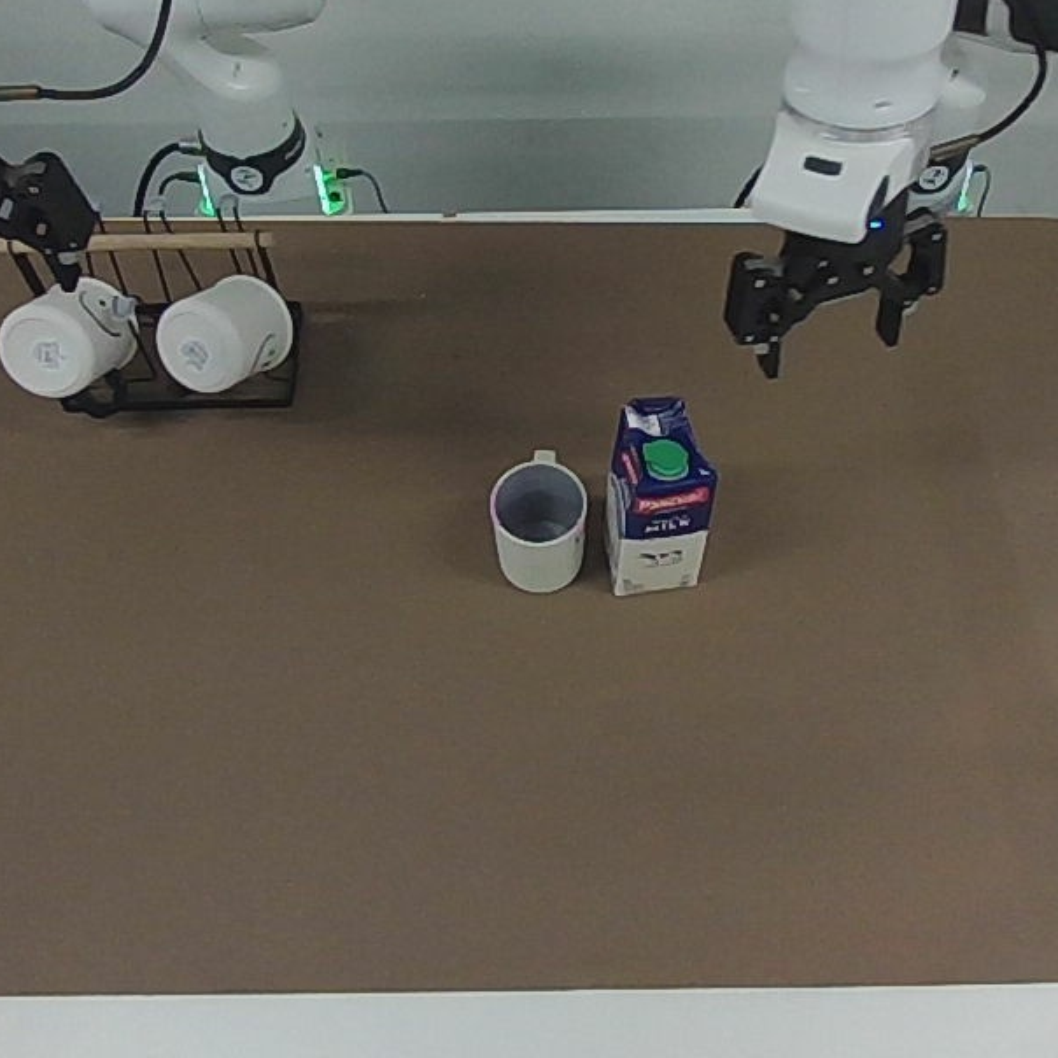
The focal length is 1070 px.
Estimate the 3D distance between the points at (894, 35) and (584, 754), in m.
0.60
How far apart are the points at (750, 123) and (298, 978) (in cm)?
156.7
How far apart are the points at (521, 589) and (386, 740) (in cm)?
17.2
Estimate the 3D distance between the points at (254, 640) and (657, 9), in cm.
123.2
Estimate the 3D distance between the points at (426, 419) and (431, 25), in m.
0.92
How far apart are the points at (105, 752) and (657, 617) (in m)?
0.47
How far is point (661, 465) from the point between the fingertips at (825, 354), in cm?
14.9
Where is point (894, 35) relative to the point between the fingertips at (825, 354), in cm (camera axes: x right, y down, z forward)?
-1.5, -14.5, -23.1
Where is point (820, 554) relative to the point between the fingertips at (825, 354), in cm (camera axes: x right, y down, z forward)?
4.3, 17.0, 22.1
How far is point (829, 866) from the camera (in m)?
0.84
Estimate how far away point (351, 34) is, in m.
1.74
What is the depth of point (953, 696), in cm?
92.0
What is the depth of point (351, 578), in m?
0.97
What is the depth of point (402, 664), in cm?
92.4
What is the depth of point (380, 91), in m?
1.84
